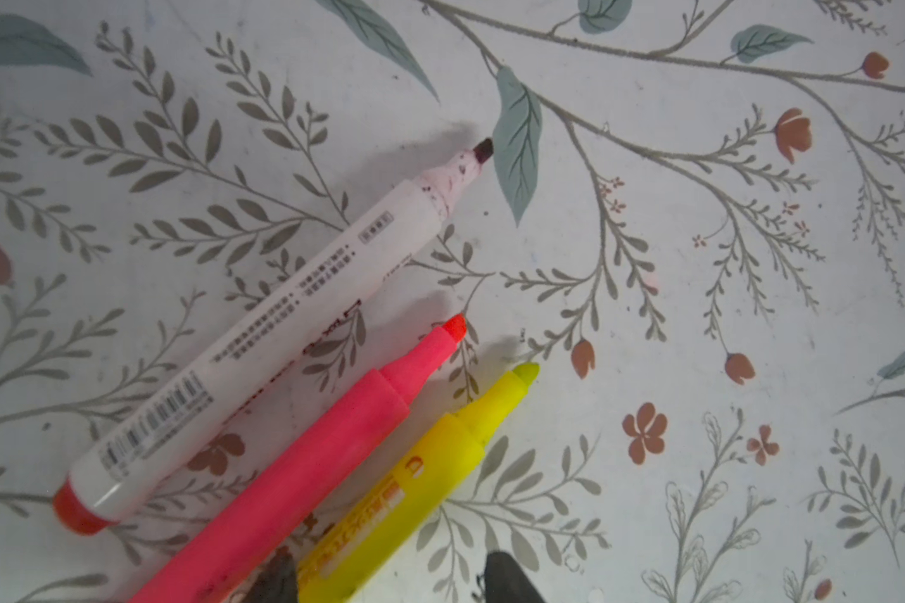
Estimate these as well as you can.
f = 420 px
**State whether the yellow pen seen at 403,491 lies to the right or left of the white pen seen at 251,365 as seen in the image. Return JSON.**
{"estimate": "right"}

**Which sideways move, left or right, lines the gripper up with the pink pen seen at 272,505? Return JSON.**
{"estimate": "left"}

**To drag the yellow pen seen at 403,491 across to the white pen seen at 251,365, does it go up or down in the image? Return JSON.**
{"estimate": "up"}

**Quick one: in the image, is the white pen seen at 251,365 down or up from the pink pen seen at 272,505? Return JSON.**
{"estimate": "up"}

